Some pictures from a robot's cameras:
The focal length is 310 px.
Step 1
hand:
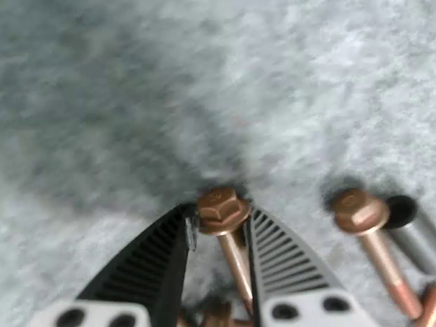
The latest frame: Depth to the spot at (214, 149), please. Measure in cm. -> 11.0
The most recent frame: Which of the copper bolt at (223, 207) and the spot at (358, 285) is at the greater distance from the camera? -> spot at (358, 285)
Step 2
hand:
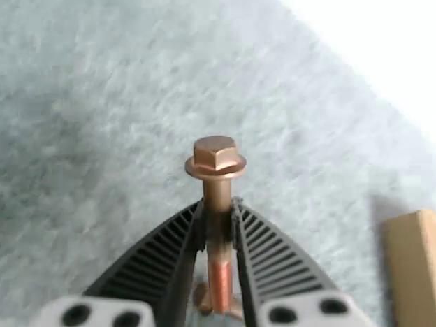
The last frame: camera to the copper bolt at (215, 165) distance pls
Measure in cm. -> 9.9
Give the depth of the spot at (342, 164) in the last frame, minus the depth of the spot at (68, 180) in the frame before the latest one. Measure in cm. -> 21.6
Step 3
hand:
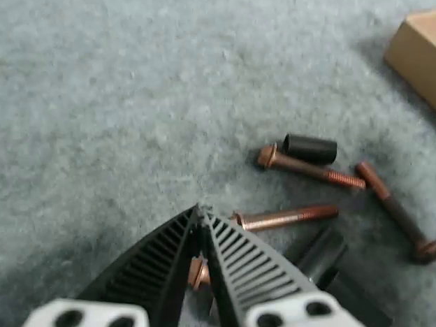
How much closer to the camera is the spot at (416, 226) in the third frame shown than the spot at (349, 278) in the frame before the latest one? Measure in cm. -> 7.8
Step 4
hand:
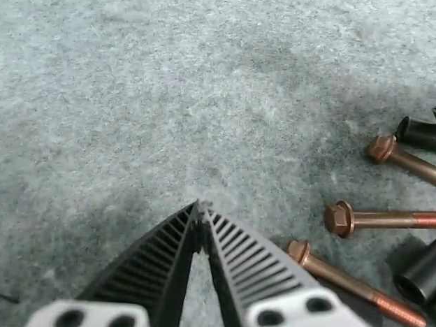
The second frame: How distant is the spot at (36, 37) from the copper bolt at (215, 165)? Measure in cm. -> 16.1
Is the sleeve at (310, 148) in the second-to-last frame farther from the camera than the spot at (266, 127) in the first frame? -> Yes
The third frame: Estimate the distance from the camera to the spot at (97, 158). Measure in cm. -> 20.7
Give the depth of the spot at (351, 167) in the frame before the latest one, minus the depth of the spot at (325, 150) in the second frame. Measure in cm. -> -9.5
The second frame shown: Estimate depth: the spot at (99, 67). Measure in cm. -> 20.7
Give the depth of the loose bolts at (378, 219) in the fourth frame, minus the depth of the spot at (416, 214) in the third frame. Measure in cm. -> -3.5
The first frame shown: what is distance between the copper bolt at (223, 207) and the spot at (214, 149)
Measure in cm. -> 2.0
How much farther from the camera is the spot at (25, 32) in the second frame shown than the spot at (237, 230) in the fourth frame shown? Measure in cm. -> 7.8
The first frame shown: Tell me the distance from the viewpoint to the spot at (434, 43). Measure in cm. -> 11.1
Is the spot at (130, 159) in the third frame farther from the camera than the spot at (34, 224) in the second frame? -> Yes
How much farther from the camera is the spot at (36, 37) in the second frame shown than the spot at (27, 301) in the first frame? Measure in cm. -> 7.5
